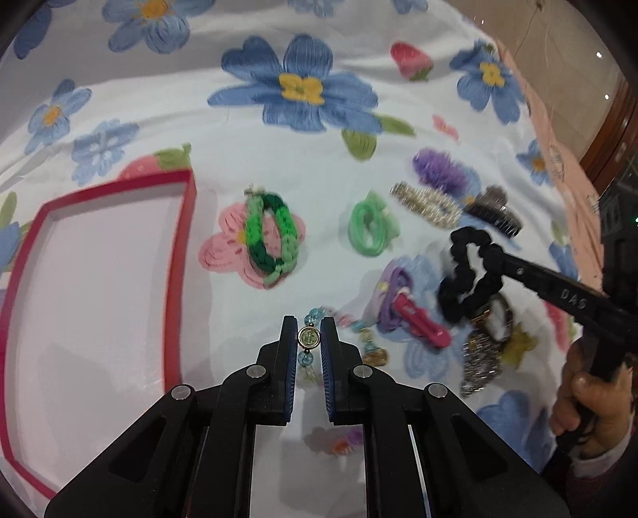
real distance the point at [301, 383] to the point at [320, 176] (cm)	18.8
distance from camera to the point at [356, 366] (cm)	8.1
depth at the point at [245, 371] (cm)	7.8
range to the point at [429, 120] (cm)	39.7
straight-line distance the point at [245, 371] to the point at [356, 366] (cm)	3.9
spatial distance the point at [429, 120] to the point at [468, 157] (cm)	11.0
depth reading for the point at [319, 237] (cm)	19.8
